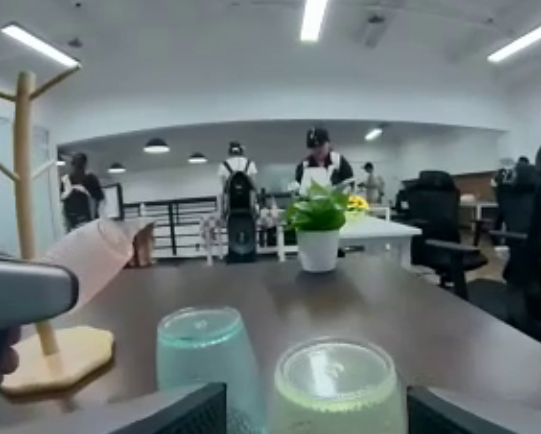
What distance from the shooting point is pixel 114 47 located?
4224mm

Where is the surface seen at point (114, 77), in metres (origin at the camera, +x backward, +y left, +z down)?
(-4.332, 2.551, -2.243)

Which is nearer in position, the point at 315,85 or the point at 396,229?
the point at 396,229

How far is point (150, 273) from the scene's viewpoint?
2.440 feet

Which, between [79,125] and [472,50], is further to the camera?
[79,125]

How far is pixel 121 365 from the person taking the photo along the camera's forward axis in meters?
0.30

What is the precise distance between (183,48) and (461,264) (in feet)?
15.71

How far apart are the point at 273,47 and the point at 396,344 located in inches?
189.15

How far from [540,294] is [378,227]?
84.3 cm

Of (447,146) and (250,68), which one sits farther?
(447,146)

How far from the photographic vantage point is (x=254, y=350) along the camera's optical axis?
0.33 meters

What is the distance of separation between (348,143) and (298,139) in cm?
99.6

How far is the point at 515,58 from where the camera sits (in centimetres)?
352.2

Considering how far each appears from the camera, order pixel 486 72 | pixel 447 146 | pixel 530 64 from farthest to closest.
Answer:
1. pixel 447 146
2. pixel 486 72
3. pixel 530 64

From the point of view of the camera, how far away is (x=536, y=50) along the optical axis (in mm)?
3087

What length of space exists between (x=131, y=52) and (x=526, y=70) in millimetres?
6552

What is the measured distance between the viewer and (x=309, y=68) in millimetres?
4282

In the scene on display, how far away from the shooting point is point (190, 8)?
357.6cm

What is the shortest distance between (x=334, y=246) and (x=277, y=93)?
420.8 centimetres

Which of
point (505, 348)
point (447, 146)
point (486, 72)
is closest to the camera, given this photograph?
point (505, 348)

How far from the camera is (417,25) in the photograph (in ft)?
11.35

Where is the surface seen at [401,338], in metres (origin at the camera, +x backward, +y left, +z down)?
(-0.318, -0.162, 0.152)

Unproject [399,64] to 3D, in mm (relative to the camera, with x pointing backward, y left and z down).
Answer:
(-4209, -2037, -2558)
